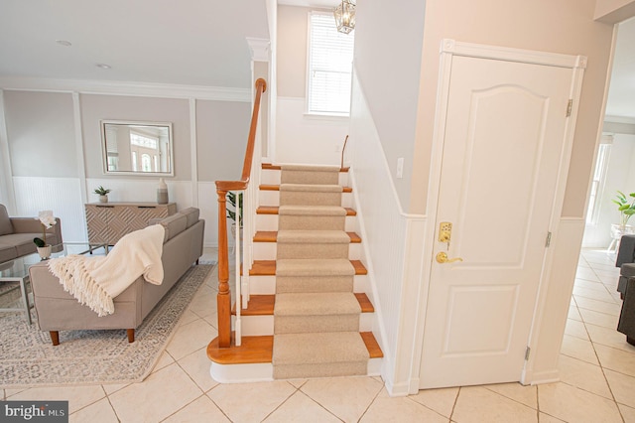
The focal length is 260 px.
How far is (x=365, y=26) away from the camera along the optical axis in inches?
94.0

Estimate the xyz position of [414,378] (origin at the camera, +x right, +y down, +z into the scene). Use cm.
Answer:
(62, 107, 164)

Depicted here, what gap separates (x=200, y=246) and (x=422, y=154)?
10.9 feet

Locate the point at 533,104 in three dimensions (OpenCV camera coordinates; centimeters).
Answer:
(127, -63, 151)

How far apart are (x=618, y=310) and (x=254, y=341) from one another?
13.2ft

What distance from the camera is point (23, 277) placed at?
2.21 m

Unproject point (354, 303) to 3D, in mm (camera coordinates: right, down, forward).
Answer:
(286, 705, 1974)

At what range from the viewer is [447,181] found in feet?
4.93

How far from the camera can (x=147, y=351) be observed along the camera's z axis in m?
1.96

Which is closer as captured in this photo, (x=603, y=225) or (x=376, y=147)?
(x=376, y=147)

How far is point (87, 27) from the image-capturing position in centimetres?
261

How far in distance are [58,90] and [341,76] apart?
4.74m

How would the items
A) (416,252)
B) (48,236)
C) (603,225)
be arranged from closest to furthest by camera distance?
(416,252) → (48,236) → (603,225)

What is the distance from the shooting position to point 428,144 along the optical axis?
1.45m

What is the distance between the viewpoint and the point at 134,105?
4.46 metres

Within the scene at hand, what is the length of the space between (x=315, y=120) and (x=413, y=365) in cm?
362

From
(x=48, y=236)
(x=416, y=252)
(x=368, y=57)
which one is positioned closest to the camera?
(x=416, y=252)

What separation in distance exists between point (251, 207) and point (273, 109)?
5.67ft

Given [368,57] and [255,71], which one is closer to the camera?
[368,57]

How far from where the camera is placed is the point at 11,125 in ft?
14.1

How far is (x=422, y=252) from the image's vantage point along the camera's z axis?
5.01 ft

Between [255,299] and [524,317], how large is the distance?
1890mm
